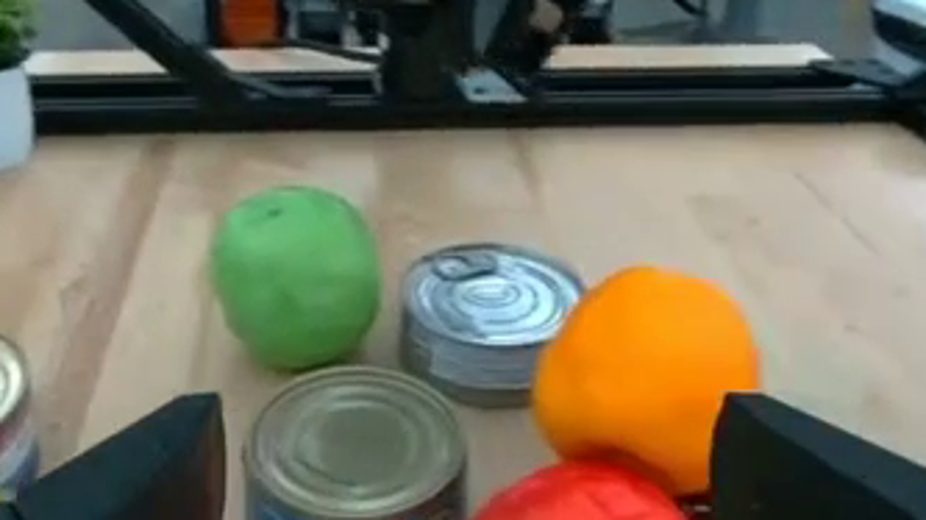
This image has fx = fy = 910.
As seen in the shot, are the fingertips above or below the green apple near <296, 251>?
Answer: Below
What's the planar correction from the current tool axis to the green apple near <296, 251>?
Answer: Left 4.6 cm, down 7.0 cm
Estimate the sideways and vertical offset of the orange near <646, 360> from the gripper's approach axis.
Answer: Right 6.9 cm, down 6.3 cm
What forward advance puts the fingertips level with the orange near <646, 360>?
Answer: 14.8 cm
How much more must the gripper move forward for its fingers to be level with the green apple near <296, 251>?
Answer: 26.9 cm
